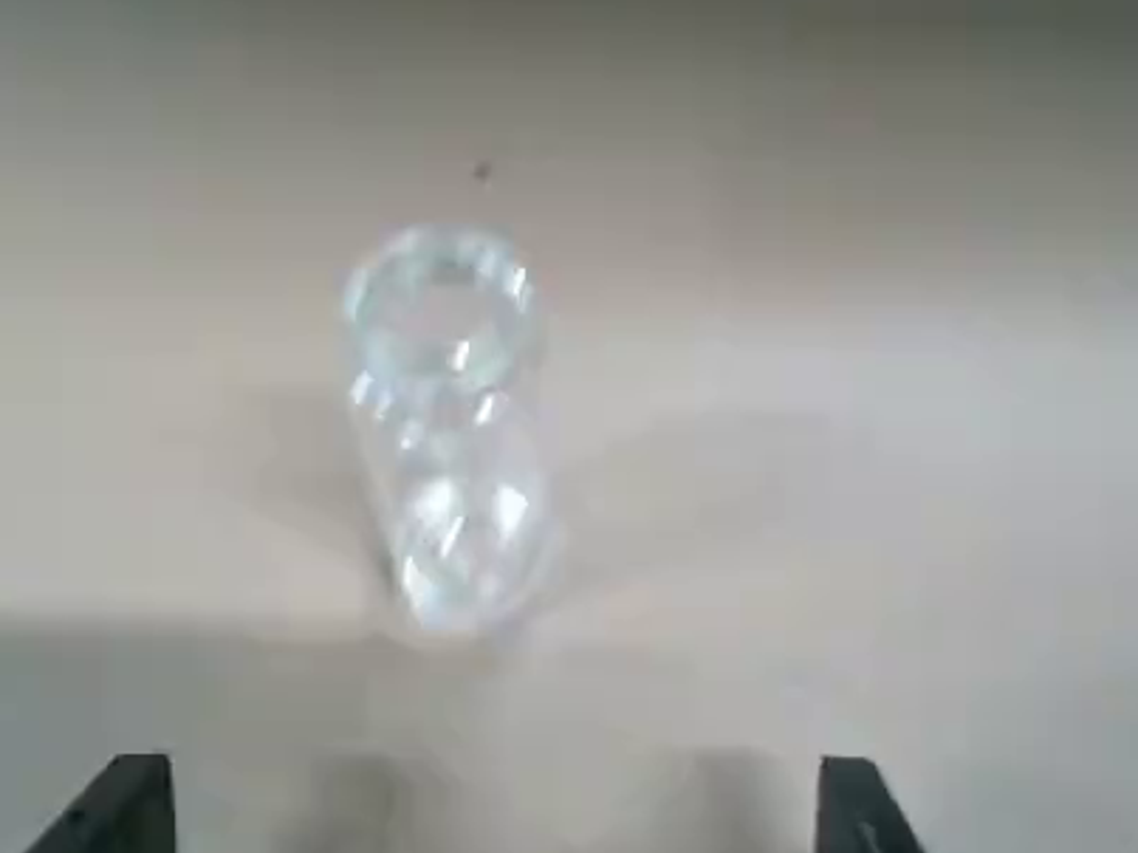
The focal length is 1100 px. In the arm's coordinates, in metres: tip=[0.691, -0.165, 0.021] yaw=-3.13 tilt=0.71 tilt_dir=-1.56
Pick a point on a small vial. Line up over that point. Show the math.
Small vial: at (441, 317)
Spot straight below the gripper: (513, 806)
Offset right in the image: about -0.014 m
Offset up in the image: about 0.077 m
Image right, in the arm's axes = (cos(yaw), sin(yaw)) = (cos(-3.13), sin(-3.13)) = (-1.000, -0.012)
Image up, in the arm's axes = (-sin(yaw), cos(yaw)) = (0.012, -1.000)
Move = offset right * image right + offset up * image up = -0.014 * (-1.000, -0.012) + 0.077 * (0.012, -1.000) = (0.015, -0.077) m
Goal = tip + move = (0.691, -0.165) + (0.015, -0.077) = (0.706, -0.242) m
Length of the move = sqrt(0.015^2 + (-0.077)^2) = 0.078 m
Lined up already (within 0.02 m)? 0.078 >= 0.02, so no
